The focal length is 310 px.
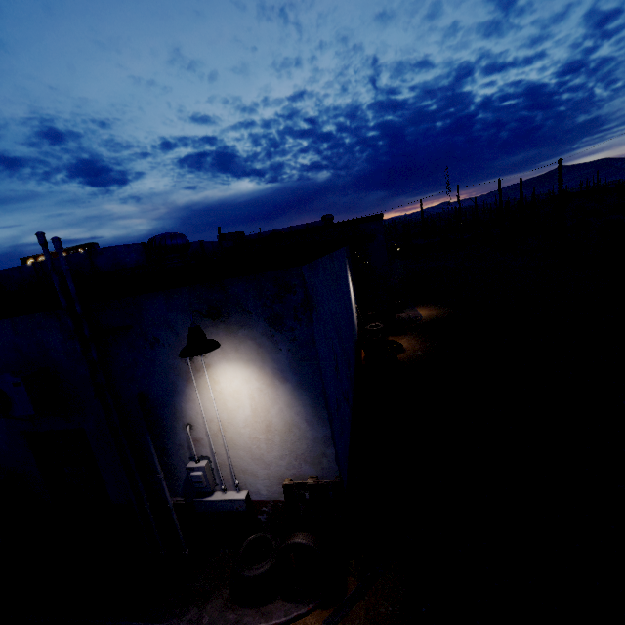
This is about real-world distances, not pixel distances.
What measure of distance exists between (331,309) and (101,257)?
12.9ft

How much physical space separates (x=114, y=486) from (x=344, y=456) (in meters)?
3.61

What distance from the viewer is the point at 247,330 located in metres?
3.89

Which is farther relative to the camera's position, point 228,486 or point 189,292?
point 228,486

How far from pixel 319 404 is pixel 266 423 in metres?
0.80

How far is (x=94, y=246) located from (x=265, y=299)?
1969 centimetres

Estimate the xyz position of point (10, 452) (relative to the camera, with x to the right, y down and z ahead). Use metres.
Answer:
(-4.90, 2.27, 5.07)

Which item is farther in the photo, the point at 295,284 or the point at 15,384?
the point at 15,384

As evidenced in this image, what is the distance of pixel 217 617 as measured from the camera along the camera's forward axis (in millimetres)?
3852

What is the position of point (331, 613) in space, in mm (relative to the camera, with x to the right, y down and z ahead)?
(224, 3546, 3678)

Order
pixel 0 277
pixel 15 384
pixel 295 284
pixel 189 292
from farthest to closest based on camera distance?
pixel 0 277, pixel 15 384, pixel 189 292, pixel 295 284

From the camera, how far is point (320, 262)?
516cm

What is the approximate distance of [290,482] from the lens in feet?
13.7

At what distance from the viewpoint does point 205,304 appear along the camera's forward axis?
12.8ft

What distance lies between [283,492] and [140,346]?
2.75 meters

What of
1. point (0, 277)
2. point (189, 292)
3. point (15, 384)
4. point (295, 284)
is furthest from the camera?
point (0, 277)

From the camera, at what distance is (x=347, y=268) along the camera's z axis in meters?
11.0

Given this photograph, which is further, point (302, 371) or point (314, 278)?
point (314, 278)

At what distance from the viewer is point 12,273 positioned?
5465 millimetres

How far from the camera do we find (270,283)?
371cm

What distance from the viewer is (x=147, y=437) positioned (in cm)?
438

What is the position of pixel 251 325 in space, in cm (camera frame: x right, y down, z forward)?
(-76, 16, 387)

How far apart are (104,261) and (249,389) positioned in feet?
11.0
